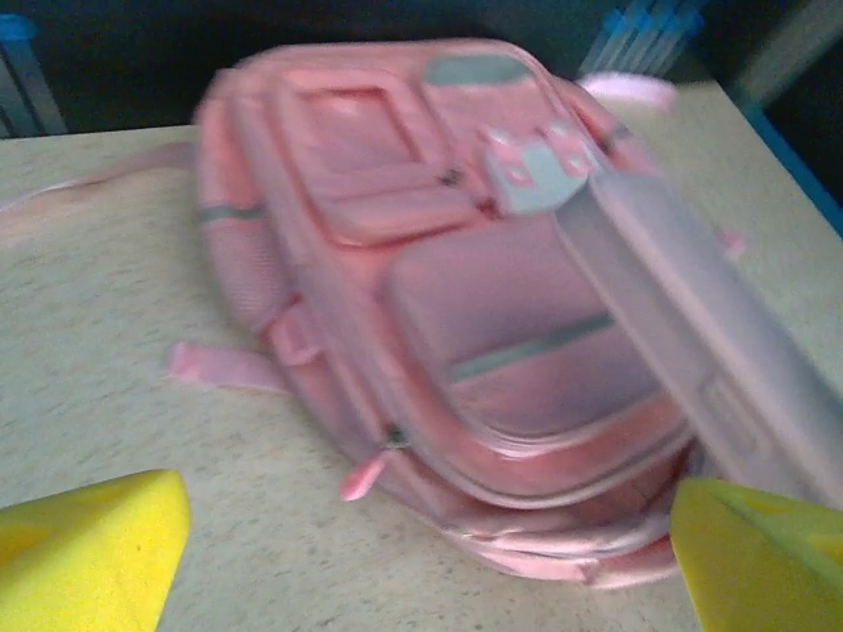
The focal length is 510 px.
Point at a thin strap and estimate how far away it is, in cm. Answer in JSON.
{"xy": [217, 365], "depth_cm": 33.8}
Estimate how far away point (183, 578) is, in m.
0.281
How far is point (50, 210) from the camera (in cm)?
35.9
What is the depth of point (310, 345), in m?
0.294
